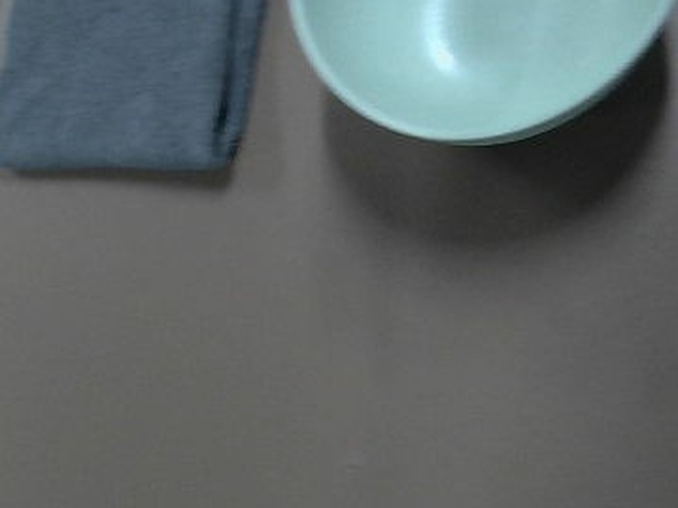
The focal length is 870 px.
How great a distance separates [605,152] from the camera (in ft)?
1.043

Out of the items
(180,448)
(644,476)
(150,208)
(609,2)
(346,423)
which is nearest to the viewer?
(644,476)

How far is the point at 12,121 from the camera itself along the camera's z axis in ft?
1.327

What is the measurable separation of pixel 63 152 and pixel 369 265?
0.147 metres

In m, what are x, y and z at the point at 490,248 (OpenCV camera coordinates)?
(0.057, -0.002, 0.328)

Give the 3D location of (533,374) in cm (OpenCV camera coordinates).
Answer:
(7.1, 4.4, 31.5)

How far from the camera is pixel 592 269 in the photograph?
313 millimetres

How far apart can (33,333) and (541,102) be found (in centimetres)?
24.2

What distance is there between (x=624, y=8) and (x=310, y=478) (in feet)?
0.691

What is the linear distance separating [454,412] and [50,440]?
0.181 m

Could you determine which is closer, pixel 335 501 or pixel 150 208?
pixel 335 501

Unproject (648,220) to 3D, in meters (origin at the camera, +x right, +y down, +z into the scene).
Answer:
(0.112, -0.012, 0.308)

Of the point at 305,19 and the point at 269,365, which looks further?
the point at 269,365

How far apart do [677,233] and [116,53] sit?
0.247m

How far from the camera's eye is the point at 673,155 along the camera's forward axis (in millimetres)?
308

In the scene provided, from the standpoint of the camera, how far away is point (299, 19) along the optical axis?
309 millimetres

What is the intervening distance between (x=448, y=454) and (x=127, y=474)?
0.456 feet

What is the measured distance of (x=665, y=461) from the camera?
0.293m

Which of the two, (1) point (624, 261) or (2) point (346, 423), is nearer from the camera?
(1) point (624, 261)

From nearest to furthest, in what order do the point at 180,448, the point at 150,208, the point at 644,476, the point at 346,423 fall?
1. the point at 644,476
2. the point at 346,423
3. the point at 180,448
4. the point at 150,208

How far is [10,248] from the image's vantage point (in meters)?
0.410

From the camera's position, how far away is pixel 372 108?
0.969ft

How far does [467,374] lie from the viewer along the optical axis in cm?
32.4
